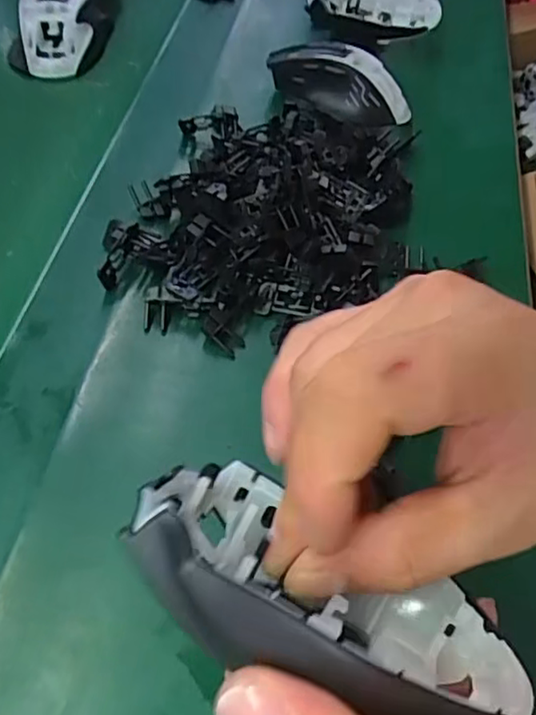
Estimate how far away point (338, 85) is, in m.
0.462
